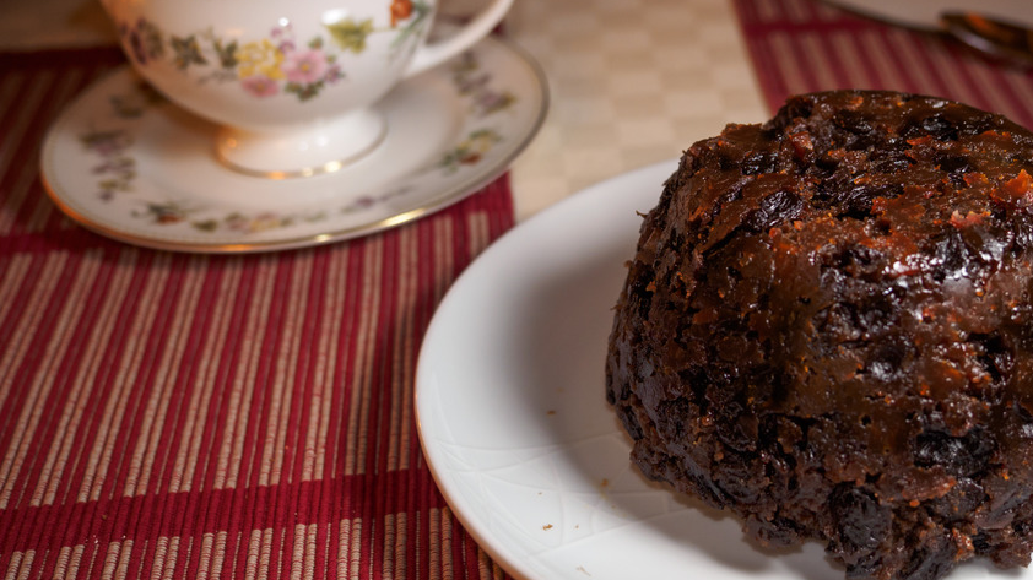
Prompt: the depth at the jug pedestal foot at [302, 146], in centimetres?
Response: 48.2 centimetres

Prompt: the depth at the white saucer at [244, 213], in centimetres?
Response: 45.9 centimetres

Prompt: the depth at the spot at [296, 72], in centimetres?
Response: 45.4 centimetres

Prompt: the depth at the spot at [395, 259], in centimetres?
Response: 45.0 centimetres

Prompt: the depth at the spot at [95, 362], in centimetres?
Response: 41.7 centimetres

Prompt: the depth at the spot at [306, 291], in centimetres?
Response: 44.0 centimetres

